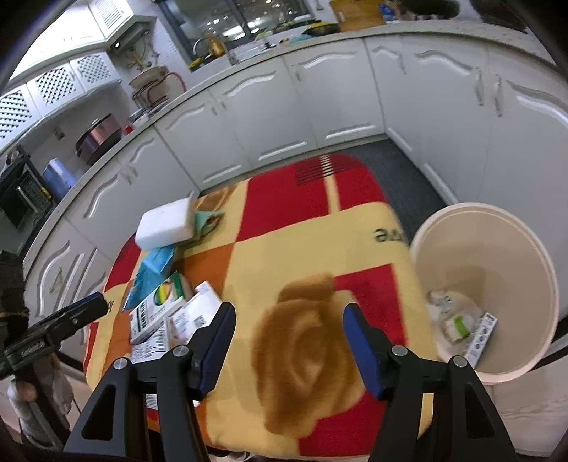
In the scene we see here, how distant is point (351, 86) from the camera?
936 mm

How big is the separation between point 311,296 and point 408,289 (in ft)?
0.285

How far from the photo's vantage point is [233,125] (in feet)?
3.764

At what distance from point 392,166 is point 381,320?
1122 millimetres

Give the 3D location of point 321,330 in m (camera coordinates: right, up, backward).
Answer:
(0.030, -0.064, -0.172)

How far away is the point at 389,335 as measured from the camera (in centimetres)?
14.7

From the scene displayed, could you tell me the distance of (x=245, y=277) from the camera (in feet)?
0.778

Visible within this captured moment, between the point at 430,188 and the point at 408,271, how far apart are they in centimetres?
92.0

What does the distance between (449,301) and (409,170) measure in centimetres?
83.5

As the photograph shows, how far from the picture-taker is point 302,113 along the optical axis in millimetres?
1099

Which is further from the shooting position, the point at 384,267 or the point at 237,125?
the point at 237,125

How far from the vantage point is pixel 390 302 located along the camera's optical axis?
0.162 meters

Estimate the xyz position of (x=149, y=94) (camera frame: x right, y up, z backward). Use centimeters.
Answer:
(-118.0, 137.8, -125.4)

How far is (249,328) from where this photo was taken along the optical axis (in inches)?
7.74

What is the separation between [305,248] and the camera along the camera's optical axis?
9.02 inches

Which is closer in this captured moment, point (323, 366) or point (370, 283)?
point (323, 366)
